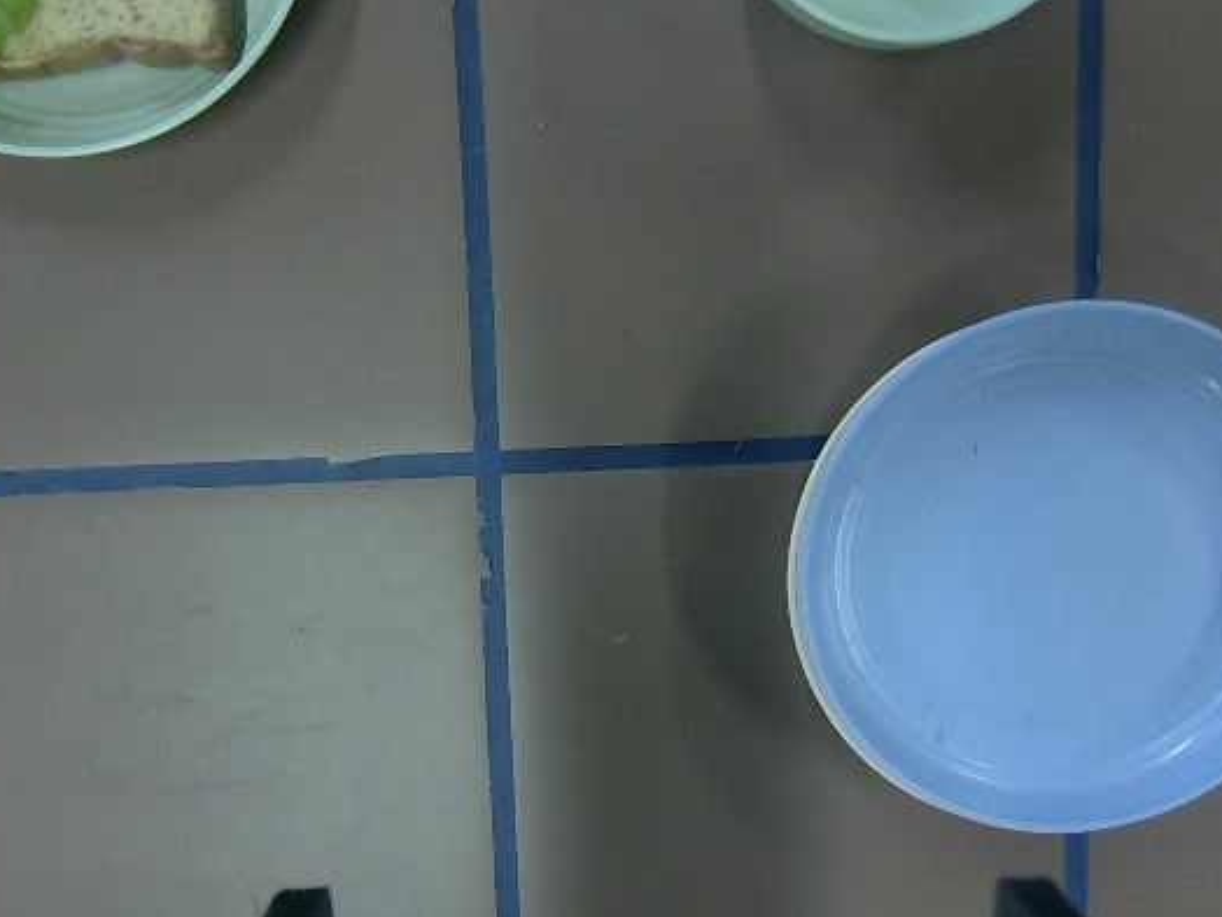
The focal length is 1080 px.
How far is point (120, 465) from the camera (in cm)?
43.8
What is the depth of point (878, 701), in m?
0.44
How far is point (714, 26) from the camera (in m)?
0.42
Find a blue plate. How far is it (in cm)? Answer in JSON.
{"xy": [1045, 563], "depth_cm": 43.9}
